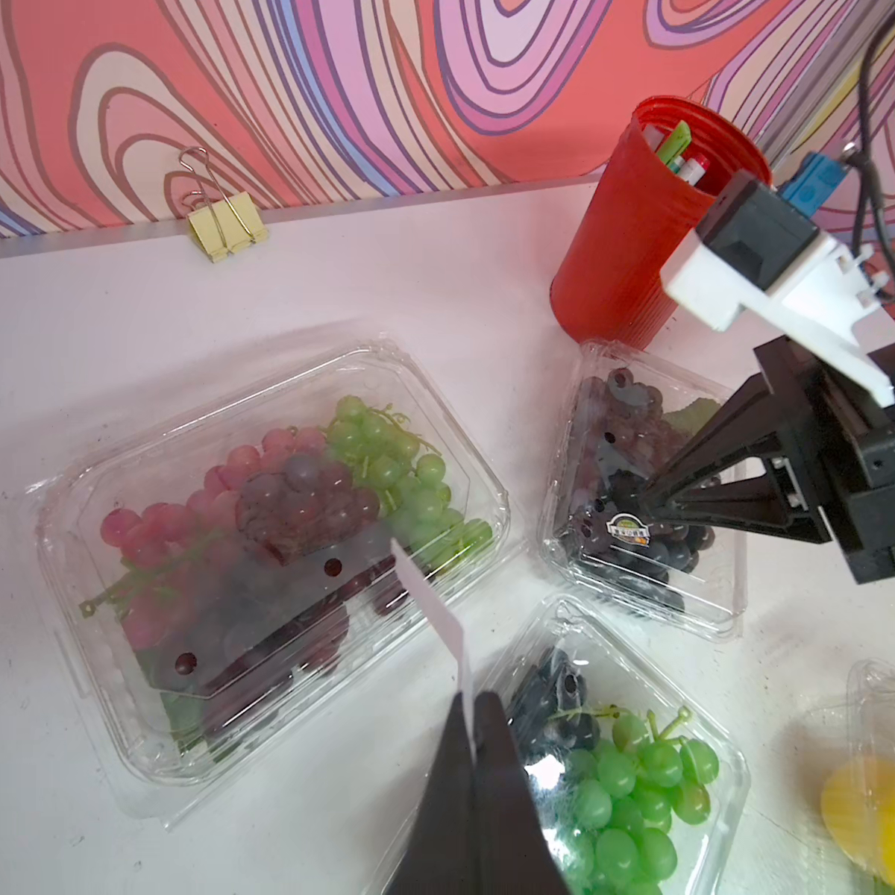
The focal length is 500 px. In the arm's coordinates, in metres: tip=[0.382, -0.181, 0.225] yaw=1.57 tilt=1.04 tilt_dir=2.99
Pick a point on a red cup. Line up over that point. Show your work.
Red cup: at (611, 303)
Spot straight below the gripper: (372, 752)
Gap right in the picture ≈ 0.157 m
Gap up in the picture ≈ 0.296 m
Picture right, in the arm's axes = (cos(yaw), sin(yaw)) = (cos(1.57), sin(1.57)) = (0.001, 1.000)
Picture up, in the arm's axes = (-sin(yaw), cos(yaw)) = (-1.000, 0.001)
Move = gap right × picture right + gap up × picture up = 0.157 × (0.001, 1.000) + 0.296 × (-1.000, 0.001) = (-0.296, 0.157) m
Target = tip + move = (0.382, -0.181) + (-0.296, 0.157) = (0.086, -0.024) m
Length of the move = √((-0.296)² + 0.157²) = 0.335 m
Lined up before moving (within 0.02 m)? 0.335 ≥ 0.02, so no
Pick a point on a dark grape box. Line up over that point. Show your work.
Dark grape box: at (213, 535)
Spot straight below the gripper: (372, 752)
Gap right in the picture ≈ -0.094 m
Gap up in the picture ≈ 0.088 m
Picture right, in the arm's axes = (cos(yaw), sin(yaw)) = (cos(1.57), sin(1.57)) = (0.001, 1.000)
Picture up, in the arm's axes = (-sin(yaw), cos(yaw)) = (-1.000, 0.001)
Move = gap right × picture right + gap up × picture up = -0.094 × (0.001, 1.000) + 0.088 × (-1.000, 0.001) = (-0.088, -0.094) m
Target = tip + move = (0.382, -0.181) + (-0.088, -0.094) = (0.294, -0.275) m
Length of the move = √((-0.088)² + (-0.094)²) = 0.129 m
Lined up before moving (within 0.02 m)? 0.129 ≥ 0.02, so no
